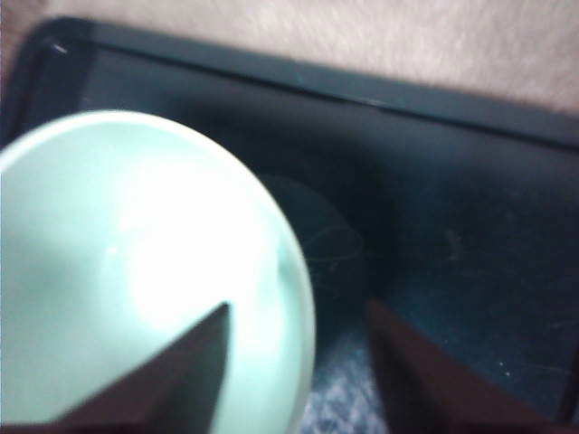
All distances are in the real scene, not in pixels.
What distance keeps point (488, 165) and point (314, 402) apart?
0.344ft

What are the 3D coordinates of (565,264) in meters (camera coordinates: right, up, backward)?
(0.087, -0.016, -0.133)

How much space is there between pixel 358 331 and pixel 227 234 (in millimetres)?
59

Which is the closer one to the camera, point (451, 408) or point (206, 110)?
point (451, 408)

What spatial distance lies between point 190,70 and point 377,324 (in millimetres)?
131

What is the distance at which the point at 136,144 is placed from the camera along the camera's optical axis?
0.422 feet

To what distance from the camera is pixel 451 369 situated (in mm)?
81

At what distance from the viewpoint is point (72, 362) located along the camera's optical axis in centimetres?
15.6

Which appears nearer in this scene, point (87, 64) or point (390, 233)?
point (390, 233)

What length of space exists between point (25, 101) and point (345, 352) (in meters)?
0.185

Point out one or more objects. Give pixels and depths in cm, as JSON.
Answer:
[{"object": "tray", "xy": [433, 218], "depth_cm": 14.4}, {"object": "bowl", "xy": [135, 271], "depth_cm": 16.4}]

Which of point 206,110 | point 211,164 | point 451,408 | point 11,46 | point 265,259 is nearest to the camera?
point 451,408

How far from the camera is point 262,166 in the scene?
163mm

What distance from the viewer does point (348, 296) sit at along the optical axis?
0.150m

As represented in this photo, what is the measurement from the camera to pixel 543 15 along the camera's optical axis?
144 mm

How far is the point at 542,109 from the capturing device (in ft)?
0.460

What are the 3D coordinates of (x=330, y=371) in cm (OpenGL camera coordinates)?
(1.2, -5.7, -14.9)

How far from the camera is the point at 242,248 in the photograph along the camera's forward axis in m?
0.149
